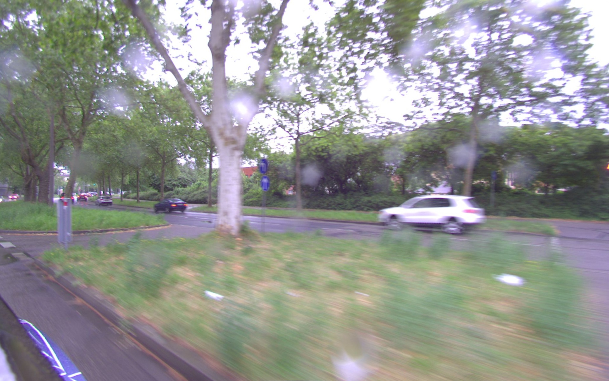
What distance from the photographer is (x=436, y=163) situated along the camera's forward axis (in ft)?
76.6

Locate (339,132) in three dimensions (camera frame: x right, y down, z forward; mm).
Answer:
(3329, -4600, 26433)

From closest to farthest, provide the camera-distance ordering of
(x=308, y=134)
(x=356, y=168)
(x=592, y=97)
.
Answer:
(x=592, y=97)
(x=308, y=134)
(x=356, y=168)

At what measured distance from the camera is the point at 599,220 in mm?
16793

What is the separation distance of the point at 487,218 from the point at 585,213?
1018 centimetres

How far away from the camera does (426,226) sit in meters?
14.0

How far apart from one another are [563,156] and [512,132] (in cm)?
337

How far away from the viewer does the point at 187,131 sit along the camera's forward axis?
30121mm

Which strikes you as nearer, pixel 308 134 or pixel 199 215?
pixel 308 134

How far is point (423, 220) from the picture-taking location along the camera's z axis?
14.0 metres

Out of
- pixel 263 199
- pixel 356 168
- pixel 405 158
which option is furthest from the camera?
pixel 356 168

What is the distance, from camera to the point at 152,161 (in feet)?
157

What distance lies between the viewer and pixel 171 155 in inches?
1531

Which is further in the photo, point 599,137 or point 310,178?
point 310,178

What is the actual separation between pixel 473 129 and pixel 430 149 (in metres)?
4.90

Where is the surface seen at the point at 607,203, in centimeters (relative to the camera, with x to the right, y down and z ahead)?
(1665, 76, 1713)

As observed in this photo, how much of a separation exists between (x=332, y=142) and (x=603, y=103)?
1716 cm

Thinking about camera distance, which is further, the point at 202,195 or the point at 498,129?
the point at 202,195

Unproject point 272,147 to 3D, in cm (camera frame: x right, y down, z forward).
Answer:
(-229, -351, 2710)

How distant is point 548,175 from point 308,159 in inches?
723

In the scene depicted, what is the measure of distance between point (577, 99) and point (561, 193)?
28.7 feet

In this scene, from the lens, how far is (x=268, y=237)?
1006 centimetres

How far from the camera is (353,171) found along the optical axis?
29.7 metres
